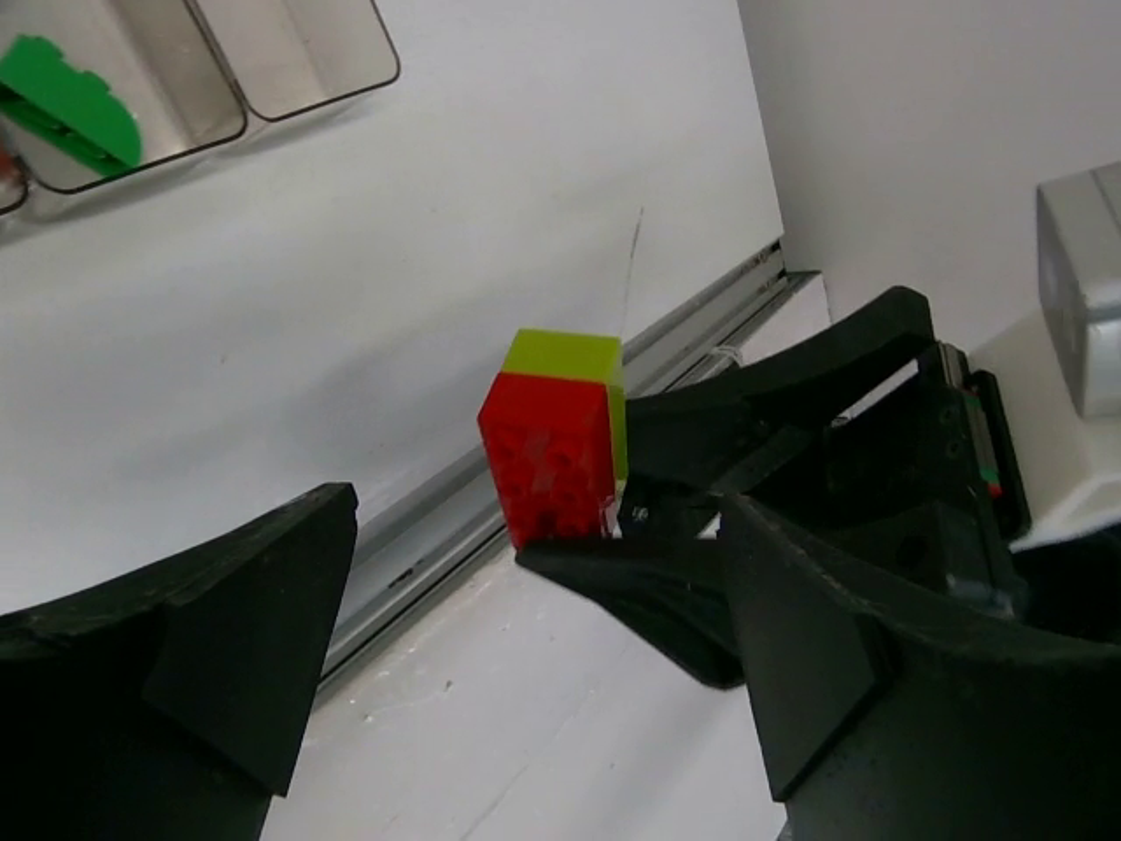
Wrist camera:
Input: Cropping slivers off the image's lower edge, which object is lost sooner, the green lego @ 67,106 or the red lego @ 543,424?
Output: the red lego
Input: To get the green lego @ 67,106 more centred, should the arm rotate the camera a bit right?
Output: no
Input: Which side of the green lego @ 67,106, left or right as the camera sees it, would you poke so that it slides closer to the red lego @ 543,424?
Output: left
